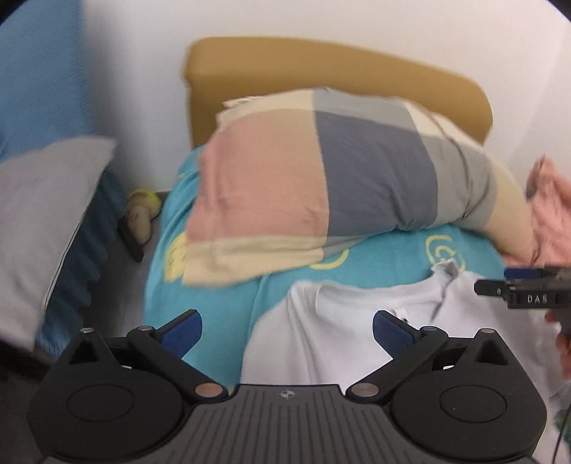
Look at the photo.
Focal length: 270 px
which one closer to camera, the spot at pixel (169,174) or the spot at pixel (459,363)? the spot at pixel (459,363)
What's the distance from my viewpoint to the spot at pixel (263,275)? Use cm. 20.0 cm
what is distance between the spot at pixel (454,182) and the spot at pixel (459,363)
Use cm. 24.8 cm
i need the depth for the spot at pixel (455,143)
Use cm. 24.2 cm
